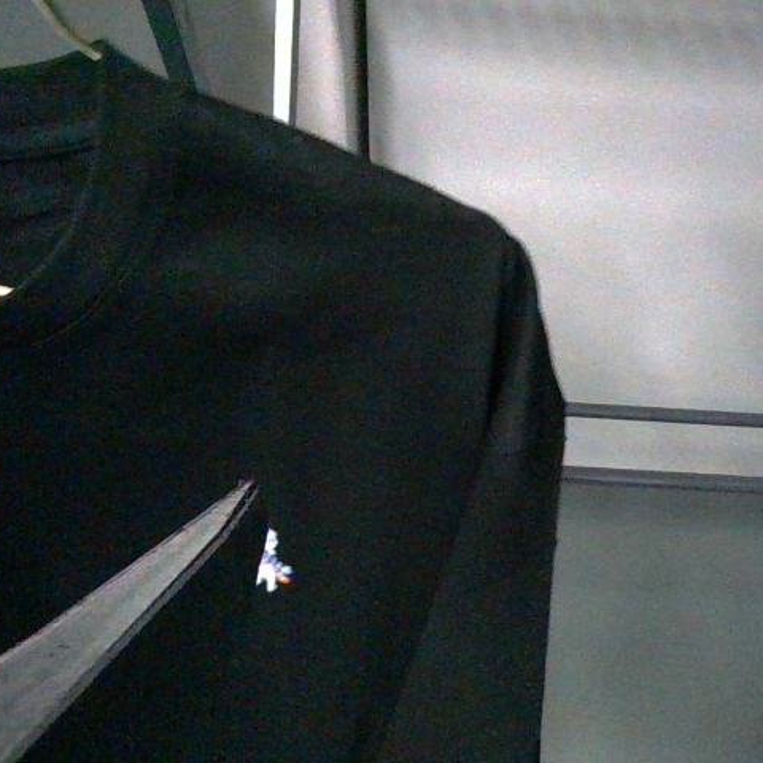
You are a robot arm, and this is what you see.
The black T-shirt @ (272, 318) is positioned to the gripper's left.
From the viewpoint of this photo, the black T-shirt @ (272, 318) is 9.3 inches away.
